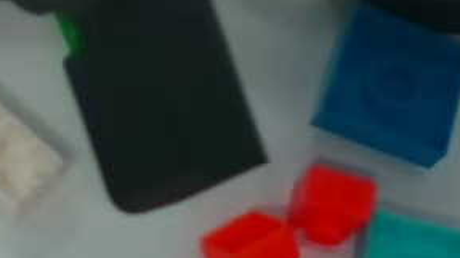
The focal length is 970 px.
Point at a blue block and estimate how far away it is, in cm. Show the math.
Position in the image: (398, 77)
Edges: (332, 63), (455, 108)
Apparent span = √((455 − 332)² + (108 − 63)²) = 131 px
Physical span ≈ 3.2 cm
Depth = focal length × physical span / apparent span = 970 × 3.2 / 131 = 23.7 cm
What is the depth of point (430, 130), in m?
0.232
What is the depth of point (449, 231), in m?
0.225
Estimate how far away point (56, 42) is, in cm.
23.7
